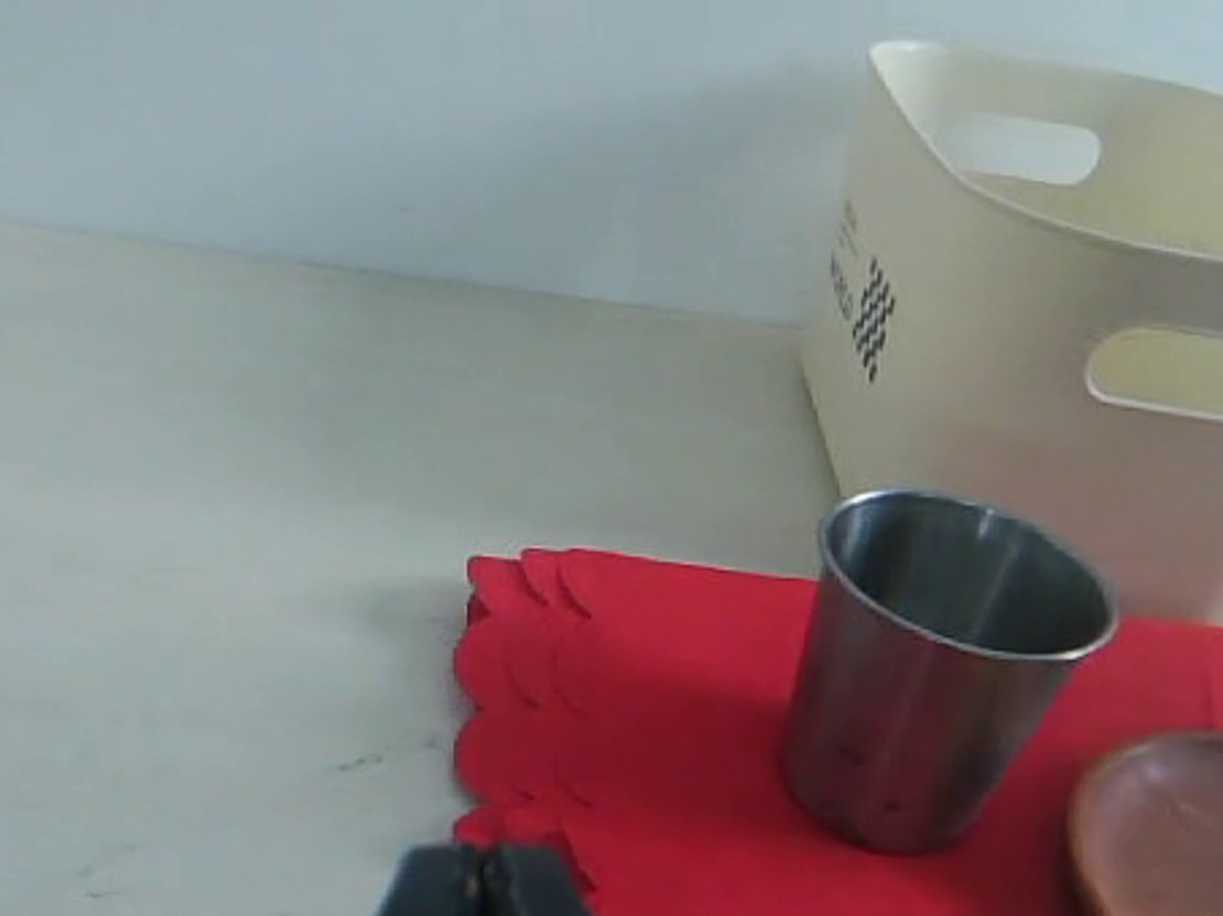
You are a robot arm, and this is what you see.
Prompt: What is the length of the cup at its widest or tallest, whichever is longer?
(A) 10 centimetres (B) 15 centimetres
Response: A

Prompt: Edge to edge, how wide is the cup?
(A) 4 centimetres (B) 6 centimetres
Response: B

Prompt: What's the depth to the cup?
(A) 32 centimetres (B) 56 centimetres (C) 18 centimetres (D) 10 centimetres
Response: A

